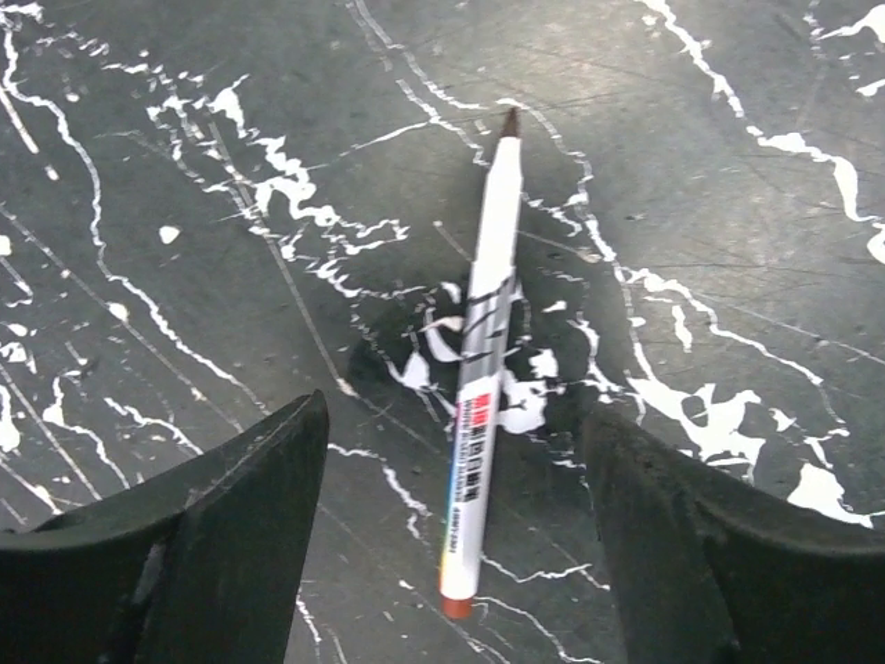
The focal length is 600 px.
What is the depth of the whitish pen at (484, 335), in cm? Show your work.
Real span ≈ 13.9 cm
Edge pixels: (451, 617), (512, 110)
Apparent span = √((512 − 451)² + (617 − 110)²) = 511 px
Depth = focal length × real span ÷ apparent span = 600 × 13.9 ÷ 511 = 16.3 cm
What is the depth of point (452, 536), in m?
0.162
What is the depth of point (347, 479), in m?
0.168
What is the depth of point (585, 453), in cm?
14.7
